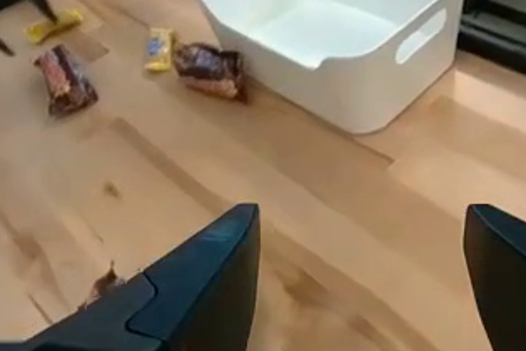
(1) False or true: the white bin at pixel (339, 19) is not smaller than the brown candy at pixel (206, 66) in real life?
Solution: true
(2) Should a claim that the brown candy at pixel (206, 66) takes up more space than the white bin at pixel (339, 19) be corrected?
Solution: yes
